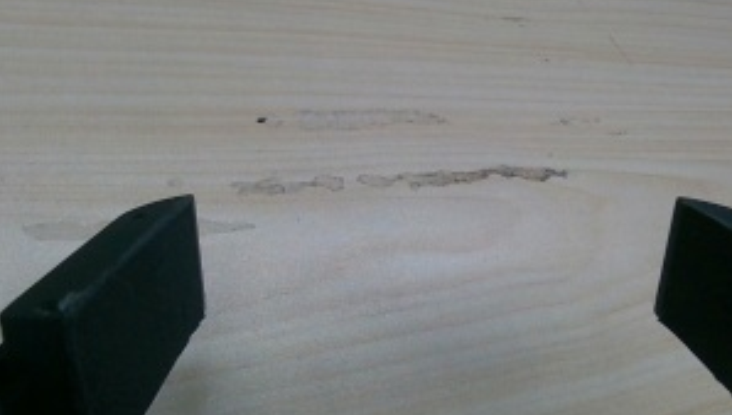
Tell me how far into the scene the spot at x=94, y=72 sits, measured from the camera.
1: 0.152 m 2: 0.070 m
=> 1
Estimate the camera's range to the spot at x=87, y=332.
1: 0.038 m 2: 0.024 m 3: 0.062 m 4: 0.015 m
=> 3
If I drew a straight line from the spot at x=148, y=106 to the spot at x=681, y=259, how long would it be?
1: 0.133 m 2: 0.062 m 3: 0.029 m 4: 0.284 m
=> 1
